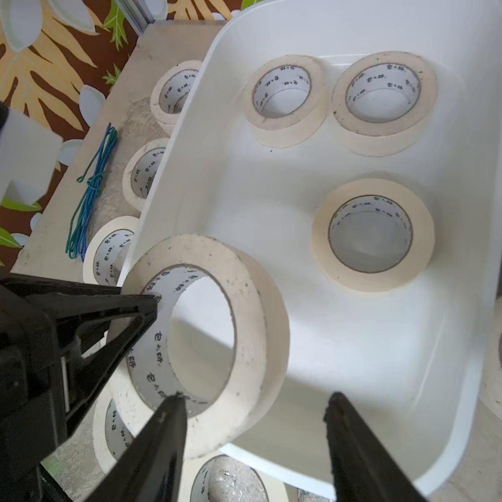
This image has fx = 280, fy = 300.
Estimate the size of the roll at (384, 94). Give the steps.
True size ≈ 12.0 cm
Edge pixels: (382, 52), (388, 154)
Apparent size = √((388 - 382)² + (154 - 52)²) = 102 px
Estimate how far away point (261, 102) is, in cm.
41.7
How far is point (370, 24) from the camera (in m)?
0.346
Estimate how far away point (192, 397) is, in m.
0.186
